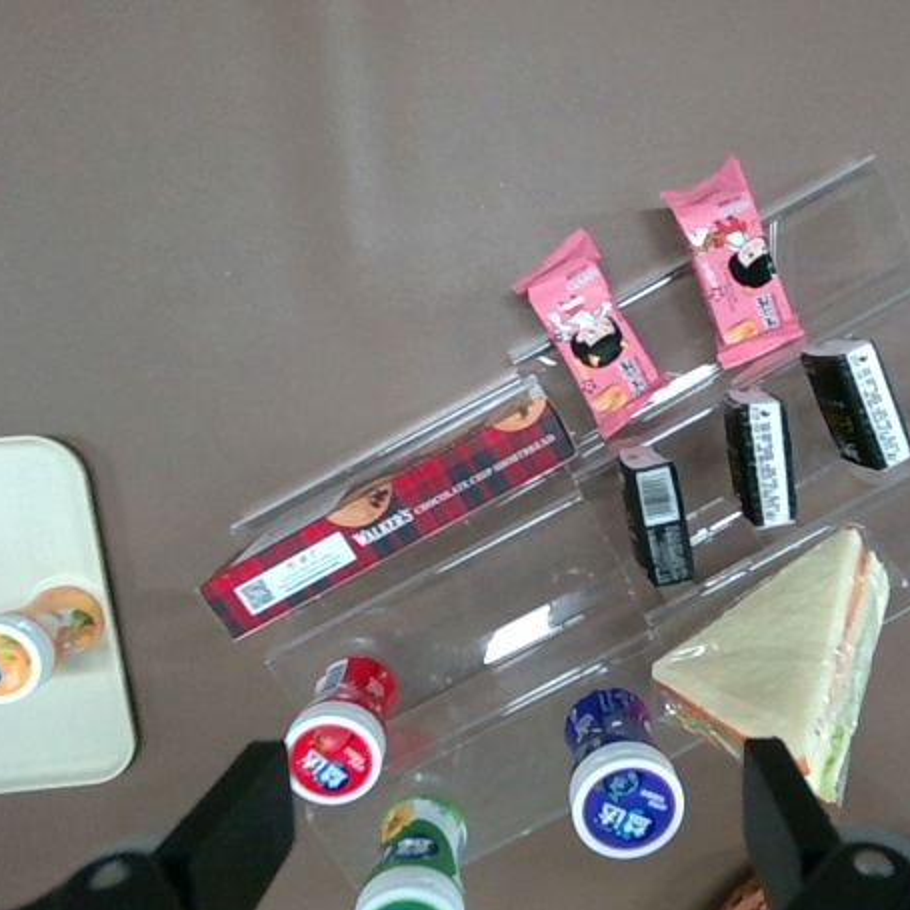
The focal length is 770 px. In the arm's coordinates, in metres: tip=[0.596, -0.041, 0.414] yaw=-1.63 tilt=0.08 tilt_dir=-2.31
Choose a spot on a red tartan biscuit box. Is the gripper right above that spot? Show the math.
Red tartan biscuit box: at (305, 559)
Where the gripper would land: (527, 479)
Gap right in the picture ~ -0.136 m
Gap up in the picture ~ -0.043 m
Picture right, in the arm's axes = (cos(yaw), sin(yaw)) = (cos(-1.63), sin(-1.63)) = (-0.059, -0.998)
Picture up, in the arm's axes = (-sin(yaw), cos(yaw)) = (0.998, -0.059)
Move = gap right * picture right + gap up * picture up = -0.136 * (-0.059, -0.998) + (-0.043) * (0.998, -0.059) = (-0.035, 0.138) m
Goal = tip + move = (0.596, -0.041) + (-0.035, 0.138) = (0.561, 0.097) m
Distance to move = sqrt((-0.035)**2 + 0.138**2) = 0.142 m
Lined up (within 0.02 m)? 0.142 >= 0.02, so no
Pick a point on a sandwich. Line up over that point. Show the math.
Sandwich: at (779, 669)
Where the gripper would land: (527, 479)
Gap right in the picture ~ 0.122 m
Gap up in the picture ~ -0.083 m
Picture right, in the arm's axes = (cos(yaw), sin(yaw)) = (cos(-1.63), sin(-1.63)) = (-0.059, -0.998)
Picture up, in the arm's axes = (-sin(yaw), cos(yaw)) = (0.998, -0.059)
Move = gap right * picture right + gap up * picture up = 0.122 * (-0.059, -0.998) + (-0.083) * (0.998, -0.059) = (-0.090, -0.117) m
Goal = tip + move = (0.596, -0.041) + (-0.090, -0.117) = (0.506, -0.158) m
Distance to move = sqrt((-0.090)**2 + (-0.117)**2) = 0.148 m
Lined up before the move (within 0.02 m)? 0.148 >= 0.02, so no
